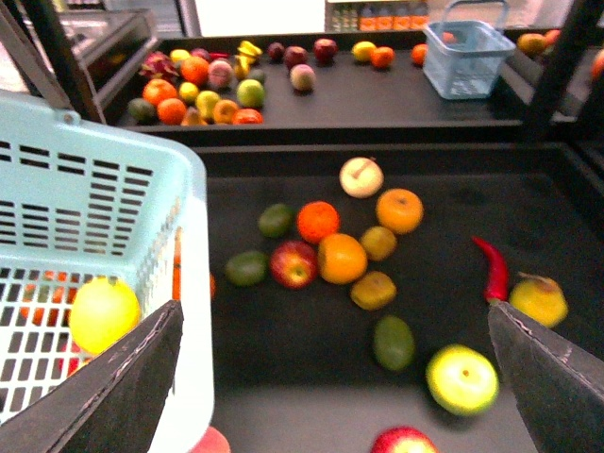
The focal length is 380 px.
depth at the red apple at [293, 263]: 65.2 cm
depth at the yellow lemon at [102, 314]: 37.4 cm
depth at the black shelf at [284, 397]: 53.4 cm
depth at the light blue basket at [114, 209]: 40.6 cm
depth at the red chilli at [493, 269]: 67.5 cm
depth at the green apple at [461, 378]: 48.5 cm
